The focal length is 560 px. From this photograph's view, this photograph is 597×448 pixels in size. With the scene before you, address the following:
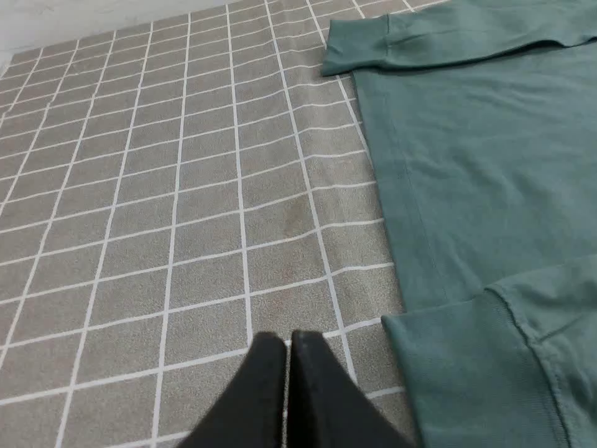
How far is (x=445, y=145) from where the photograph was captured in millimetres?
394

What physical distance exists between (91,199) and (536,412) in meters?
0.335

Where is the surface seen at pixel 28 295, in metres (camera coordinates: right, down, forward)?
(-0.173, 0.046, 0.354)

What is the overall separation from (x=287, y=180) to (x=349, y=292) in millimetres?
120

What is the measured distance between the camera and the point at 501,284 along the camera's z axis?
0.292 m

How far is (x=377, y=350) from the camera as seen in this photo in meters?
0.275

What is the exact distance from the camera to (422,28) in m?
0.508

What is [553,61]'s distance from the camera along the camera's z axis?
445 mm

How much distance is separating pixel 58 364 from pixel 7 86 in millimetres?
460

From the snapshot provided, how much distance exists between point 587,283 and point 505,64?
232mm

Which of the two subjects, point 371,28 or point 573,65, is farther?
point 371,28

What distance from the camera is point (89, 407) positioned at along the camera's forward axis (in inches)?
11.02

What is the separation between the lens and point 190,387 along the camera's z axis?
0.913 feet

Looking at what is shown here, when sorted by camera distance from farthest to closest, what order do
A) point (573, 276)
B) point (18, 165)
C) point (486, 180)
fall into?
1. point (18, 165)
2. point (486, 180)
3. point (573, 276)

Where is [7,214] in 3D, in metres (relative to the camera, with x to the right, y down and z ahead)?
(-0.227, -0.007, 0.432)

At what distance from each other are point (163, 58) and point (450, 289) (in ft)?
1.495

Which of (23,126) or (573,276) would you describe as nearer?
(573,276)

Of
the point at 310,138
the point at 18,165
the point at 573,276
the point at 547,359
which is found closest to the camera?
the point at 547,359

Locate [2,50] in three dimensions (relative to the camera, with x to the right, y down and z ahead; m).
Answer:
(-0.388, -0.228, 0.728)

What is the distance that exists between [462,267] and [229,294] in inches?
5.12

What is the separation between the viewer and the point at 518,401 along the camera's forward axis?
0.244 metres

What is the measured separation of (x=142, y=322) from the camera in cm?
31.9
